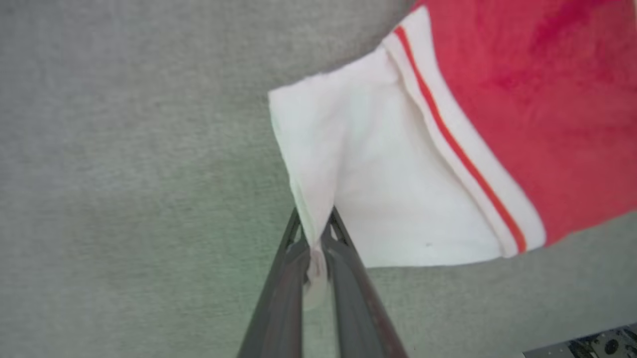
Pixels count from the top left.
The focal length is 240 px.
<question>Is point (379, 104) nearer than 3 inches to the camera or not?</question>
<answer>no</answer>
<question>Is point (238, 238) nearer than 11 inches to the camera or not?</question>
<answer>yes</answer>
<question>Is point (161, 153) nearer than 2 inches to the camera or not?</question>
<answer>no</answer>
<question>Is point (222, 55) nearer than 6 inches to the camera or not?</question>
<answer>yes</answer>
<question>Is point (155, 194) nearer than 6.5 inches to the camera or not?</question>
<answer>yes</answer>
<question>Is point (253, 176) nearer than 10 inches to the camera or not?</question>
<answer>yes</answer>
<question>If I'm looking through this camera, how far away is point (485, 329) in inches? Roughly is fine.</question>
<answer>about 5 inches</answer>
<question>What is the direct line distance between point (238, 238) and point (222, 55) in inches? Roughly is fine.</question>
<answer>about 3 inches</answer>
